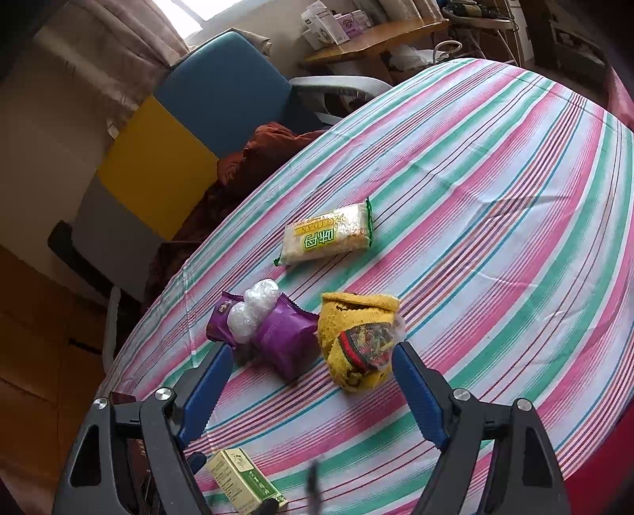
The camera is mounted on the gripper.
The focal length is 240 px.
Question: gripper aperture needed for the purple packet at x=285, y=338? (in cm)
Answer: 5.6 centimetres

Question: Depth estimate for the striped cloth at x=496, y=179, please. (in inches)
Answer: 6.8 inches

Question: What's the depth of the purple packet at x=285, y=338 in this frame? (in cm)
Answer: 19.8 centimetres

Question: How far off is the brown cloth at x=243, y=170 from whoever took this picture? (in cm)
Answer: 43.7 centimetres

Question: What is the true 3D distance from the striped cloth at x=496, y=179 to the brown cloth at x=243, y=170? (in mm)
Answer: 427 millimetres

